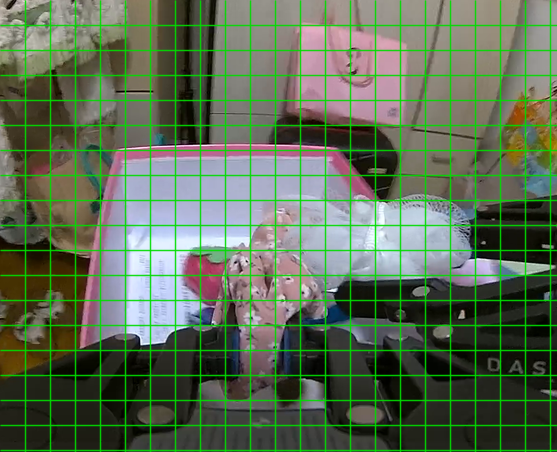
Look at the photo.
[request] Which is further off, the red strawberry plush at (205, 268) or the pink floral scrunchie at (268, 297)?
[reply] The red strawberry plush
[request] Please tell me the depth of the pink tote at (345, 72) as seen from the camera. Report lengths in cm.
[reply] 87 centimeters
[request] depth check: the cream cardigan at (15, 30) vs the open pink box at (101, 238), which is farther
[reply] The cream cardigan
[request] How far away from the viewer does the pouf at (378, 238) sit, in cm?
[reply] 15 centimeters
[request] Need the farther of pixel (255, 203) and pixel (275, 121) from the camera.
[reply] Pixel (275, 121)
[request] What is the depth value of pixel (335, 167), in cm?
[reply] 33 centimeters
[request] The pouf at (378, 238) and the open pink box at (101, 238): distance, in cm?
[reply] 16 centimeters
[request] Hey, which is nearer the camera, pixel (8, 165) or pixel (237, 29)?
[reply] Pixel (8, 165)
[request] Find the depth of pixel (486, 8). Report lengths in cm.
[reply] 86 centimeters
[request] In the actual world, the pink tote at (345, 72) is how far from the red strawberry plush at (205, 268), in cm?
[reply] 77 centimeters
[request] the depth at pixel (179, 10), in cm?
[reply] 100 centimeters
